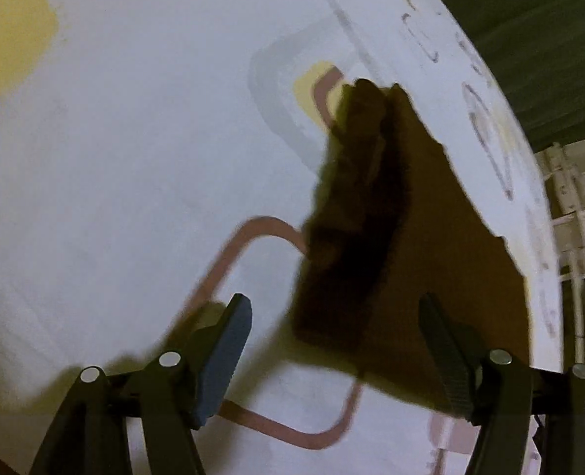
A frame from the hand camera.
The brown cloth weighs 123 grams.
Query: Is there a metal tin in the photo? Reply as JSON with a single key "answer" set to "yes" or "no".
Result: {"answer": "no"}
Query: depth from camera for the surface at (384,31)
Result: The distance between the lens and the surface at (384,31) is 0.318 m.
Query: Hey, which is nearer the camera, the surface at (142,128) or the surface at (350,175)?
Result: Looking at the surface at (142,128) and the surface at (350,175), what sits nearer the lens is the surface at (142,128).
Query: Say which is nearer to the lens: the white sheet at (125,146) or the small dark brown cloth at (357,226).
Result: Comparing how far the white sheet at (125,146) and the small dark brown cloth at (357,226) are from the camera, the nearer is the white sheet.
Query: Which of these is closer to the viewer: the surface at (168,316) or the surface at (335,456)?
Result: Of the surface at (168,316) and the surface at (335,456), the camera is closer to the surface at (168,316).
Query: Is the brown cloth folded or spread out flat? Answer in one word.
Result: Folded
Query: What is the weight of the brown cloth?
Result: 123 grams
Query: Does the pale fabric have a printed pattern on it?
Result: Yes, it does
